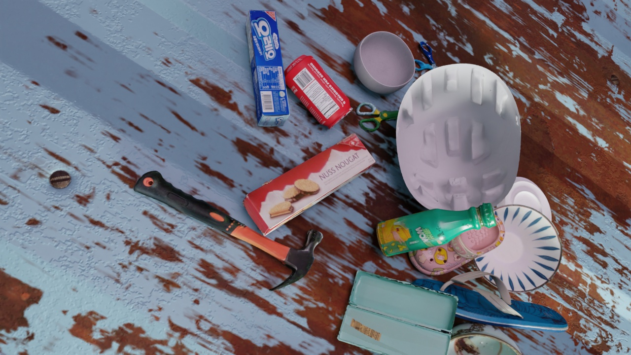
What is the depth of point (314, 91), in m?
0.858
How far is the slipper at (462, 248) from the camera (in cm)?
87.9
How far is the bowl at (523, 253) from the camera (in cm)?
94.1
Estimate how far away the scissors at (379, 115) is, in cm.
97.5
